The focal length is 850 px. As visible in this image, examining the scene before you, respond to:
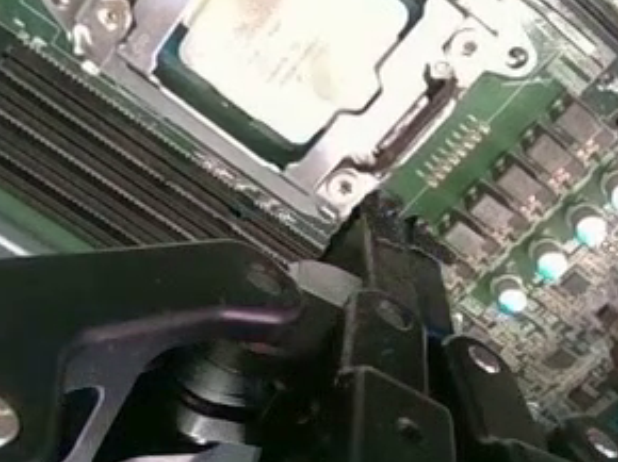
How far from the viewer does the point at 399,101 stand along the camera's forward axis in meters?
0.206

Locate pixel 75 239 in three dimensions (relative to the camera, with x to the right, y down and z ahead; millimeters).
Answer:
(-64, 3, 235)

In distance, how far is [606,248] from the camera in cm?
23.0

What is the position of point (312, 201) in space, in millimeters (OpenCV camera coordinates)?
(1, -8, 224)

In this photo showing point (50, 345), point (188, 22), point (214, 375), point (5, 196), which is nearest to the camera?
point (50, 345)

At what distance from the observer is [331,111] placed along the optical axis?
20.7cm

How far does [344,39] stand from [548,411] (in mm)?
134

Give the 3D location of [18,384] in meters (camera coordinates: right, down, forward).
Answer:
(-0.026, 0.014, 0.074)

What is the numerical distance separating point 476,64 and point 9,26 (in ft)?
0.368

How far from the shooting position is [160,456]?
103 millimetres

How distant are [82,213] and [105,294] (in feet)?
0.474

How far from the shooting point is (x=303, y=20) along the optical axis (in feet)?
0.644

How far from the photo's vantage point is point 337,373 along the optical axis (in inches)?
4.03

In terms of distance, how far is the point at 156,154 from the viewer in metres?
0.222

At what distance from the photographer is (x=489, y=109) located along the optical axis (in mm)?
212

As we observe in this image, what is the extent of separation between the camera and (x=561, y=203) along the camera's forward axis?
224 millimetres

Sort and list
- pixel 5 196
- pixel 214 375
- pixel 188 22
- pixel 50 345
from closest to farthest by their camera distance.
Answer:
pixel 50 345
pixel 214 375
pixel 188 22
pixel 5 196

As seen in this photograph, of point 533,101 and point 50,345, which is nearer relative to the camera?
point 50,345

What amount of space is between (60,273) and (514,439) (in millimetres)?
58

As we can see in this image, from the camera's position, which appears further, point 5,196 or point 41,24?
point 5,196

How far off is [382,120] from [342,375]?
11.8 cm

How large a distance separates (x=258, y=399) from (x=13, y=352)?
0.040 m
